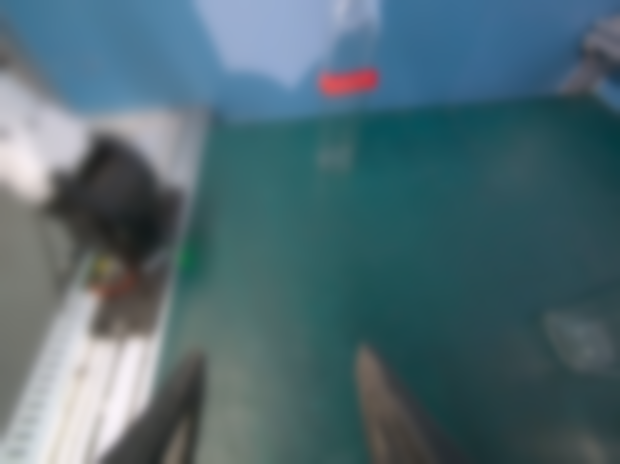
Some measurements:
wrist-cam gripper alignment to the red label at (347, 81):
80 mm right and 83 mm up
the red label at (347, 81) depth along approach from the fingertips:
272 mm
